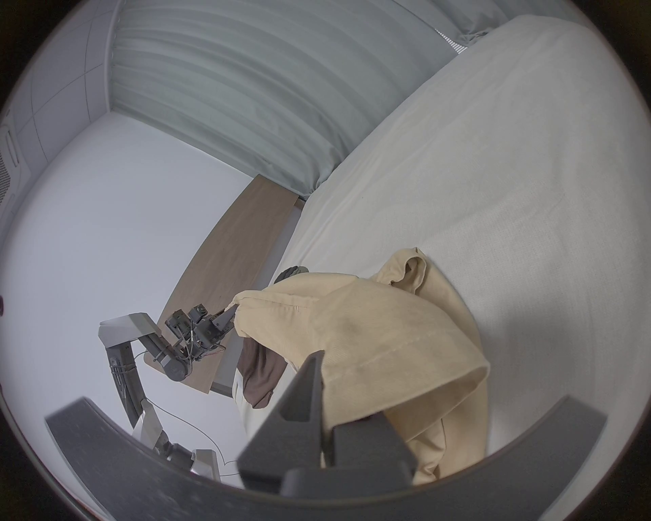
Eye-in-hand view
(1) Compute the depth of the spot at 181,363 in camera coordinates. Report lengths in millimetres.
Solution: The distance between the lens and the spot at 181,363 is 298 mm.
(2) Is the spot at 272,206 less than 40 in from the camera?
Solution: No.
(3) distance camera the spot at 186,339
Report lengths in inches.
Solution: The estimated depth of the spot at 186,339 from the camera is 12.9 in.
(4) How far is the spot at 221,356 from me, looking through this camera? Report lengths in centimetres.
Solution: The estimated depth of the spot at 221,356 from the camera is 77.1 cm.
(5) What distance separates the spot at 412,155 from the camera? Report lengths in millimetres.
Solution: The spot at 412,155 has a depth from the camera of 352 mm.
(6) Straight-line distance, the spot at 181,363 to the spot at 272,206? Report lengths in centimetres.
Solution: The distance separating the spot at 181,363 and the spot at 272,206 is roughly 117.0 cm.
